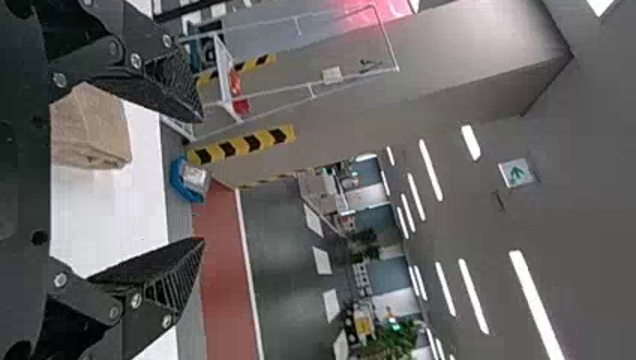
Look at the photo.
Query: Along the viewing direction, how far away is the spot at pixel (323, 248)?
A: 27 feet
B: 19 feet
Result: A
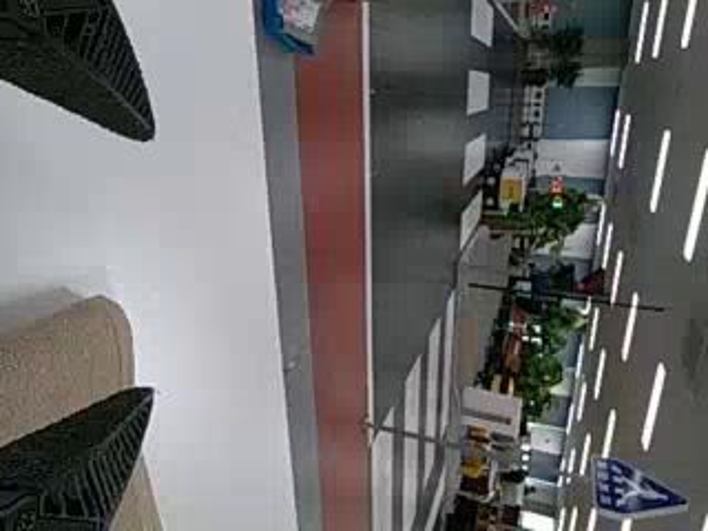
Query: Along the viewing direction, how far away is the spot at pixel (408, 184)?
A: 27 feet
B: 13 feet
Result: B
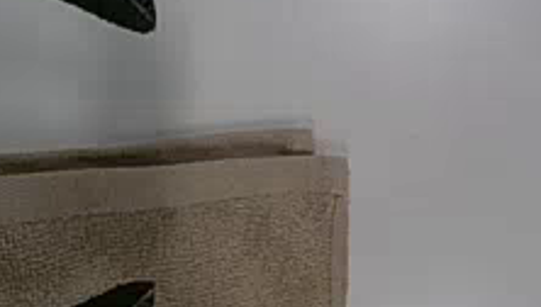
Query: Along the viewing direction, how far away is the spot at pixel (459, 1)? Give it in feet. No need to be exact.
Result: 1 foot
